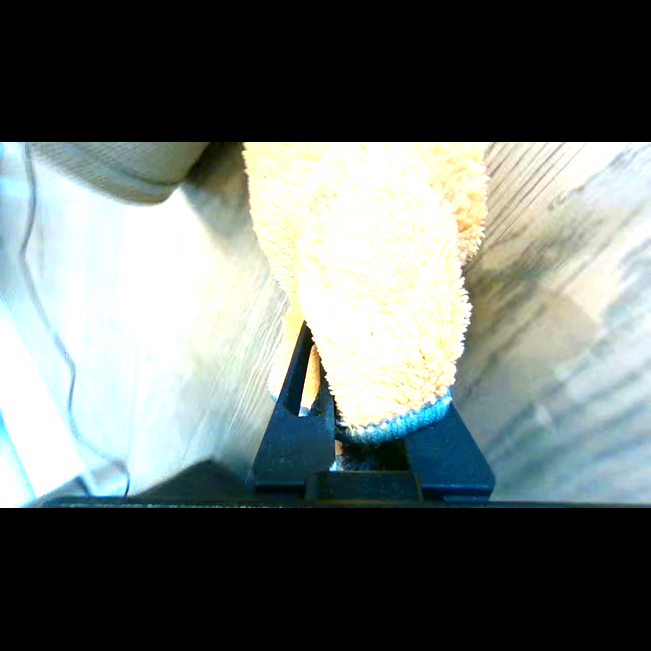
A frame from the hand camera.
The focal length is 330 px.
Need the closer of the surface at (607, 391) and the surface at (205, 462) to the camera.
It looks like the surface at (607, 391) is nearer.

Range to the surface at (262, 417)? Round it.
That's 33 centimeters.

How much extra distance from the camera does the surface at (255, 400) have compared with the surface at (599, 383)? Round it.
Depth difference is 17 centimeters.

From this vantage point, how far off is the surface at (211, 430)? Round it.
The surface at (211, 430) sits about 41 centimeters away.

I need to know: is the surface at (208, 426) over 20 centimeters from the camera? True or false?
true

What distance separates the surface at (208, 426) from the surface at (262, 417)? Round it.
That's roughly 13 centimeters.

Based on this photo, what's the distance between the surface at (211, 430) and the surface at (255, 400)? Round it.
The distance is about 12 centimeters.

